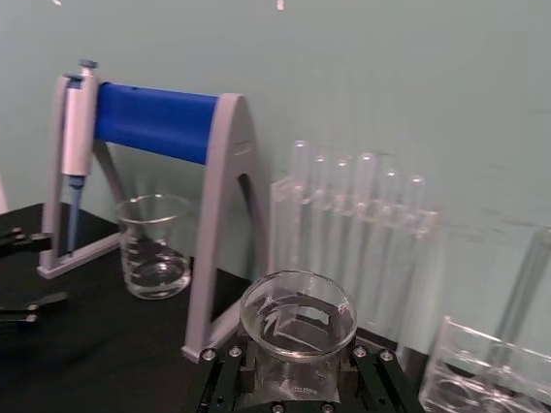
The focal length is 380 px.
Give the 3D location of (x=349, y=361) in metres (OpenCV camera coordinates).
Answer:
(0.028, 0.058, 0.142)

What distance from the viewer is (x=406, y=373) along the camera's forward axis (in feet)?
1.300

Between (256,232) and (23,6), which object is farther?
(23,6)

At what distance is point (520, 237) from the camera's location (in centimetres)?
33.6

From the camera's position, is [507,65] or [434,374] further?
[434,374]

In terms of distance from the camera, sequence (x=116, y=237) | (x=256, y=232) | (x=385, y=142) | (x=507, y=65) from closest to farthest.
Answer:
(x=507, y=65) → (x=385, y=142) → (x=256, y=232) → (x=116, y=237)

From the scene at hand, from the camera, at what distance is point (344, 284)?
1.490ft

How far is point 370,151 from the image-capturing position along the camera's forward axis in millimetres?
389

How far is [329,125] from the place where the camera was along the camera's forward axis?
404mm

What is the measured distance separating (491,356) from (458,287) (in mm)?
72

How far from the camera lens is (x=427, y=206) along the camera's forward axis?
1.229 ft

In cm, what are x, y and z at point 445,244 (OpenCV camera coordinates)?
(16.9, 3.8, 37.7)

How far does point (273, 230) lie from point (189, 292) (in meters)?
0.184

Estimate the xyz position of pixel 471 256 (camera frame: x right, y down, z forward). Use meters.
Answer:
(0.189, 0.048, 0.366)

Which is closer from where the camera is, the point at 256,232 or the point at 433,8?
the point at 433,8

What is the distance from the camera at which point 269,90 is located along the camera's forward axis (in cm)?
43.1

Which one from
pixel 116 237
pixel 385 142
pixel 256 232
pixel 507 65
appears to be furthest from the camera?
pixel 116 237

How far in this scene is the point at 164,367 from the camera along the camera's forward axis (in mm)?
395

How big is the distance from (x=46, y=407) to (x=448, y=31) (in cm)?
48.6

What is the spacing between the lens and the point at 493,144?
325 mm

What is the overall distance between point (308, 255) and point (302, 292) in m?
0.306

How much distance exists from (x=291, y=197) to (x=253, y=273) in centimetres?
19.6

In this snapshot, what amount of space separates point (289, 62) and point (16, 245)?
0.326m
